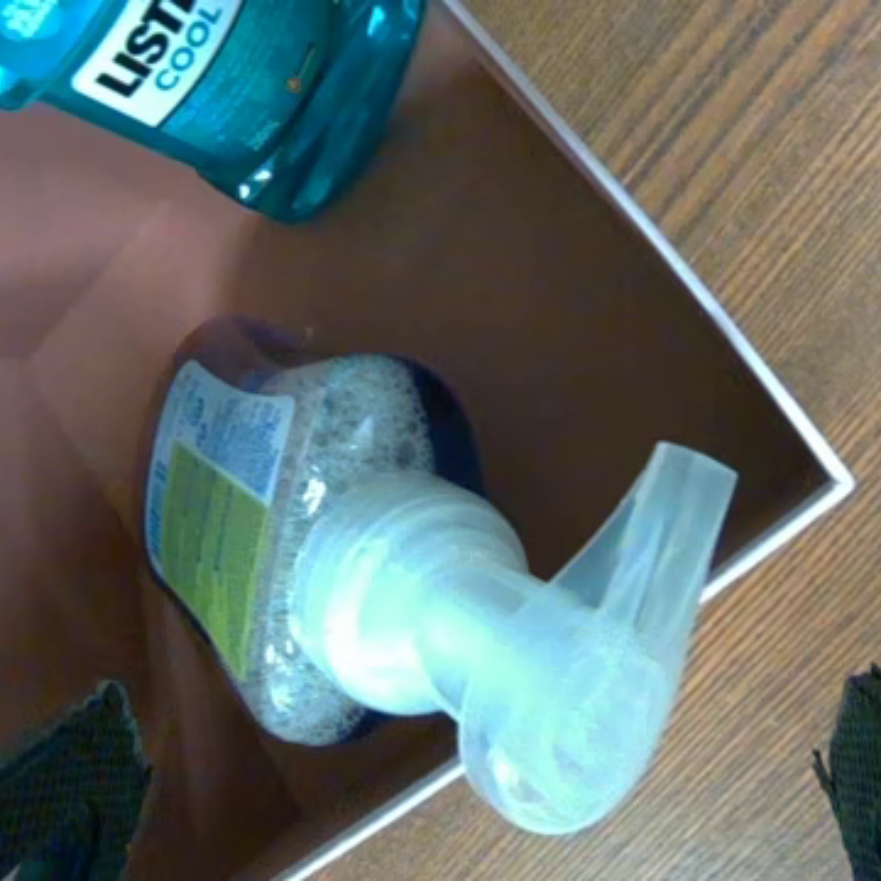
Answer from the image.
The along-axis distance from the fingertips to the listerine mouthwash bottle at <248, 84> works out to 13cm.
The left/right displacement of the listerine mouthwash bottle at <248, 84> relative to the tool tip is 6cm to the left.
